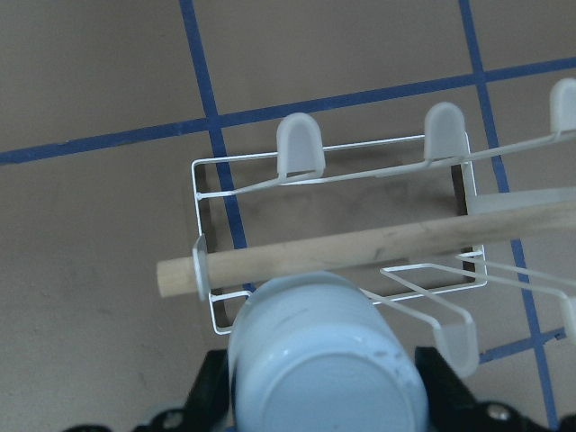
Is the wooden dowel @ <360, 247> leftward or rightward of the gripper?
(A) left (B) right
(B) right
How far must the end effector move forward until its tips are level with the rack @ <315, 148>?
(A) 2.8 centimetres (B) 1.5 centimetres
(A) 2.8 centimetres
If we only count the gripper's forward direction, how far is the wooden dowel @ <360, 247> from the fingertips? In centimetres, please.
0.8 centimetres
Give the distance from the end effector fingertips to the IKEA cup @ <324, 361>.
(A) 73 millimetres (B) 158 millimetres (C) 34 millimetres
(C) 34 millimetres
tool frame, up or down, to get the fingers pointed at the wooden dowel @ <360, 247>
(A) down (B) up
(B) up
